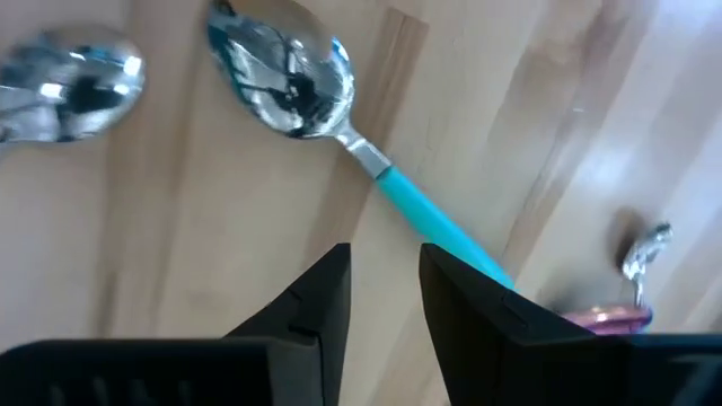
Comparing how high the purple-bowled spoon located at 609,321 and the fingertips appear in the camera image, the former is lower.
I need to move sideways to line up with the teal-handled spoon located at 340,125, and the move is 0.02 meters left.
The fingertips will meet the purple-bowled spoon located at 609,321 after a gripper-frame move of 0.13 meters right, 0.08 meters down and 0.07 meters forward.
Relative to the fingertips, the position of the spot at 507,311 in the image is lower.
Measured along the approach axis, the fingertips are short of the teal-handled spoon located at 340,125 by 0.05 meters.
